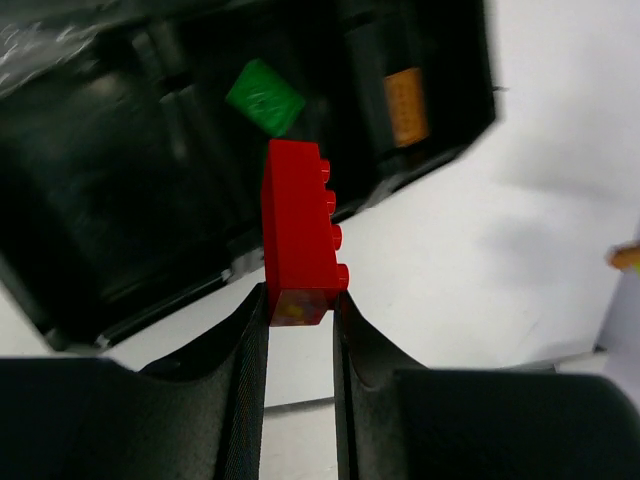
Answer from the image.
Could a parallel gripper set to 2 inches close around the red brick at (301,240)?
Yes.
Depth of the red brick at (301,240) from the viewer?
Approximately 12.6 centimeters.
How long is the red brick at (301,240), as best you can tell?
Approximately 6.8 centimeters.
